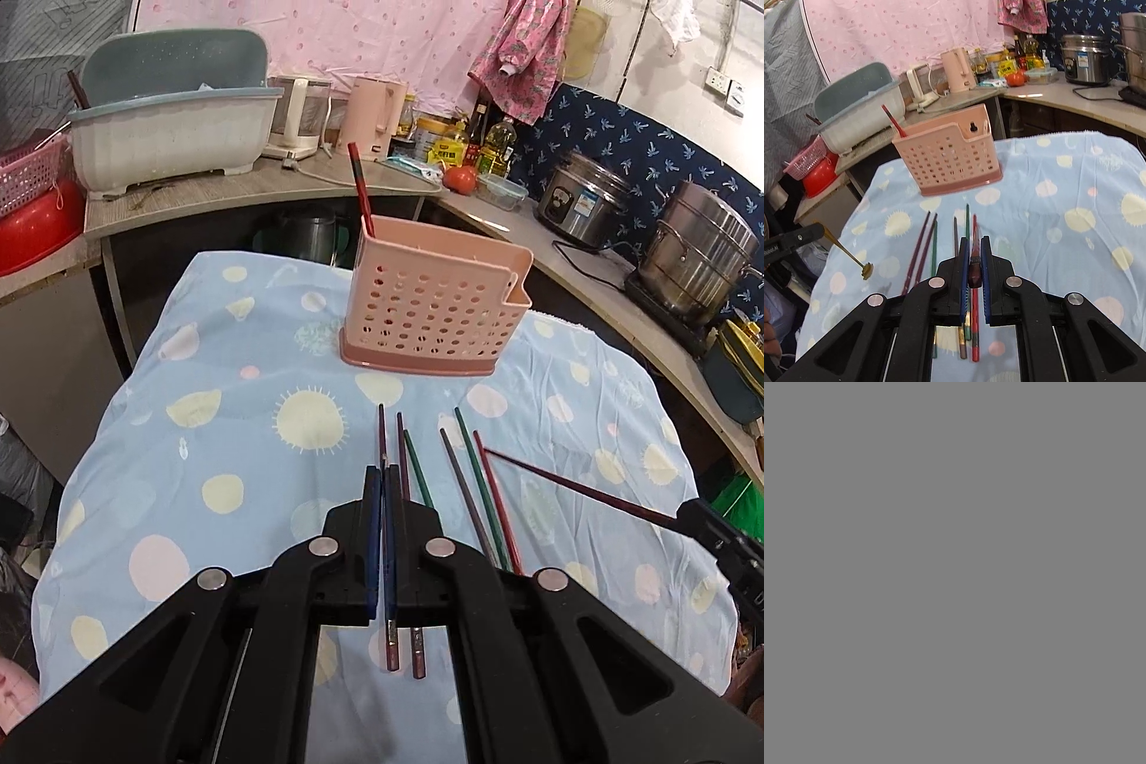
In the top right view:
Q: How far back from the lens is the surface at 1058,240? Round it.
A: 25 centimetres.
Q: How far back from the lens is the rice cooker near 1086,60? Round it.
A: 59 centimetres.
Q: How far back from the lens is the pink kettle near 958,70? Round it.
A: 89 centimetres.
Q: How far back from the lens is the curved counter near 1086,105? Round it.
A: 52 centimetres.
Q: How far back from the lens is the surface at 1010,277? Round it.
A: 7 centimetres.
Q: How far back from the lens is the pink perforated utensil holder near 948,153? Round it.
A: 37 centimetres.
